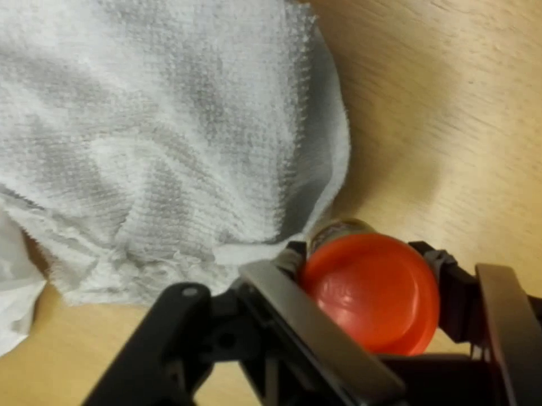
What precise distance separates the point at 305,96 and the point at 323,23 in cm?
4.6

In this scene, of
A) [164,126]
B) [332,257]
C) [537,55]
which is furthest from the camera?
[164,126]

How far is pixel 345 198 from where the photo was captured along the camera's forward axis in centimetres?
23.6

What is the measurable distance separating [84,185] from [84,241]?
0.035 metres

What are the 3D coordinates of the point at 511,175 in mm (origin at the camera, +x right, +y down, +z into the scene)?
(127, -14, 216)

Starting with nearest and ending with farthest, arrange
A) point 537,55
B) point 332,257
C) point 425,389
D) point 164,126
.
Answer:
point 425,389, point 332,257, point 537,55, point 164,126

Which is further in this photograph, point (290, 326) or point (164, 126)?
point (164, 126)

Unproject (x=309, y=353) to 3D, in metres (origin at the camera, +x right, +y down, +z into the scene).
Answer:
(0.008, 0.031, 0.085)

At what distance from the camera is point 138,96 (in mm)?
239

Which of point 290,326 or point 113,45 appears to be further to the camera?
point 113,45

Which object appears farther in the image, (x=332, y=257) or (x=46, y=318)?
(x=46, y=318)

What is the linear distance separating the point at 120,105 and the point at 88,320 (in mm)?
152

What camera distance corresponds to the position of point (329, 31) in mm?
216

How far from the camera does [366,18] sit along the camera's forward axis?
21.1 centimetres

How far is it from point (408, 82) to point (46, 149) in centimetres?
20.8

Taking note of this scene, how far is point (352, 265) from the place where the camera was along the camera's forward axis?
13.4 cm

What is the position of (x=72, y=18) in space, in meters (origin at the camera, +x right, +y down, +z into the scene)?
(-0.105, -0.098, 0.223)

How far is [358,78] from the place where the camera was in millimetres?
219

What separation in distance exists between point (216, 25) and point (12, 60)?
0.126 m

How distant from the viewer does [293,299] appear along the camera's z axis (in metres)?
0.108

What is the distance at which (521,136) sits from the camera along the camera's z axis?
210 mm

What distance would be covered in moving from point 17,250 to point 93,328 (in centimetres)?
7.3

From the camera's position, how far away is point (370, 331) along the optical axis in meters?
0.131
